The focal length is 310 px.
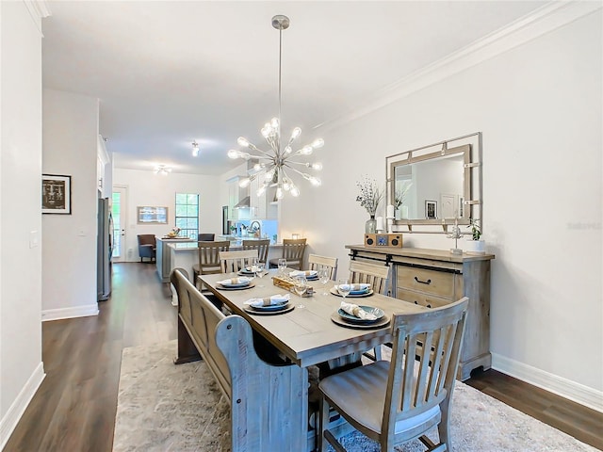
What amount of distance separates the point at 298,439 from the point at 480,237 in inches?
89.4

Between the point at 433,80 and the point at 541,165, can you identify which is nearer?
the point at 541,165

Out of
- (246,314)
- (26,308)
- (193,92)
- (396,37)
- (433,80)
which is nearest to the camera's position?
(246,314)

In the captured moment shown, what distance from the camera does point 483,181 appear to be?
283 centimetres

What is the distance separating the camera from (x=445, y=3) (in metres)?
2.29

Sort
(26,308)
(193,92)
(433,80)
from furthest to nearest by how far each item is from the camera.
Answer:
(193,92)
(433,80)
(26,308)

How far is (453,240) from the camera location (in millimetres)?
3115

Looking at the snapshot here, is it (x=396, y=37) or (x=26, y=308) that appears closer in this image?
(x=26, y=308)

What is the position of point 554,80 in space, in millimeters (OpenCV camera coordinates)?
(1925, -1108, 2385)

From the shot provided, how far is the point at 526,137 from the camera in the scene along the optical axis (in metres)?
2.54

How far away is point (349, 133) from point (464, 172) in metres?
1.99

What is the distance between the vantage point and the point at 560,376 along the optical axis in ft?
7.64

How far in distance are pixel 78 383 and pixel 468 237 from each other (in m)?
3.53

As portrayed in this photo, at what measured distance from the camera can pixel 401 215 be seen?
3674 mm

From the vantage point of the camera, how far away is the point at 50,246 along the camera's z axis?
3.97m

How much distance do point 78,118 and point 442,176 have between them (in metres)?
4.53

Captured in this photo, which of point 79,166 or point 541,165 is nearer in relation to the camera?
point 541,165

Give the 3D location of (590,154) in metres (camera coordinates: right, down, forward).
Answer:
(2.03, -0.50, 2.20)

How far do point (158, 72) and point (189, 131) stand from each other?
2.20m

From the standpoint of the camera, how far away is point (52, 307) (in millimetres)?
3992

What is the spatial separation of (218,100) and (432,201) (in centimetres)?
297

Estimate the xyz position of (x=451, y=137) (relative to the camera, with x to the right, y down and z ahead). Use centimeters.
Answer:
(149, -88, 312)

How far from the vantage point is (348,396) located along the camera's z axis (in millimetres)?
1523
